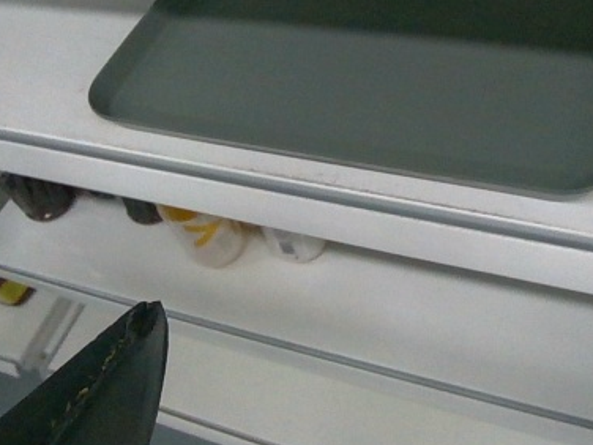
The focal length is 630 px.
Advance the TCP 800 millimetres along its approach direction: would it remain short of the tray? Yes or no?
No

Looking at the image, how far left or right of the fingertips is the tray (mm)? A rough figure will do. Don't use digits.
Right twenty-eight millimetres

